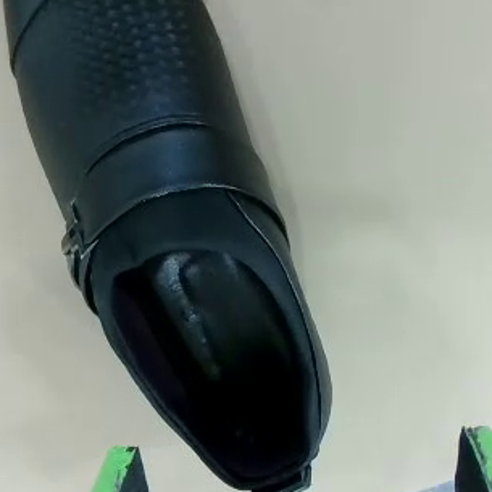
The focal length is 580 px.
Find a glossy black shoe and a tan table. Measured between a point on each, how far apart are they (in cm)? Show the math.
Glossy black shoe: at (163, 187), depth ≈ 17.1 cm
Tan table: at (466, 155), depth ≈ 26.8 cm
Gap in the image plane ≈ 13.4 cm
Depth gap = 26.8 - 17.1 = 9.7 cm
Straight-line distance = sqrt(gap in the image plane^2 + depth gap^2) = sqrt(13.4^2 + 9.7^2) = 16.5 cm
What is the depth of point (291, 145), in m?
0.262
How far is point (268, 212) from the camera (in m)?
0.194
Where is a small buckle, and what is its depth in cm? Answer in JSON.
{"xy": [71, 252], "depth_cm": 19.2}
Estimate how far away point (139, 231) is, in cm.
17.0
